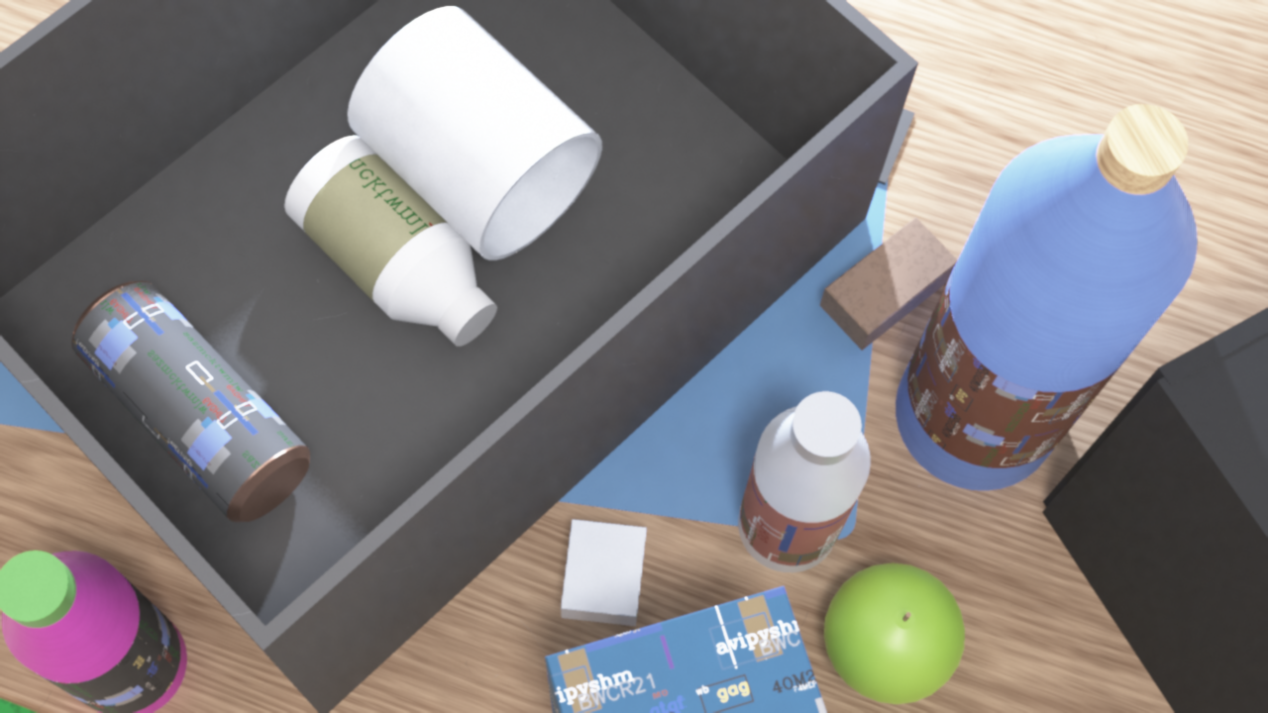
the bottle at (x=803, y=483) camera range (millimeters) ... 786
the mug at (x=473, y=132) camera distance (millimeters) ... 871
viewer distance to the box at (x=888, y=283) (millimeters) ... 938
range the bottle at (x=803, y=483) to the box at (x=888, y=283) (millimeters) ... 189
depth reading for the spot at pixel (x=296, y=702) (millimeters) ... 877
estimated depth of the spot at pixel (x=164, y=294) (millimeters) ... 950
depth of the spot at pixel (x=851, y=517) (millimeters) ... 917
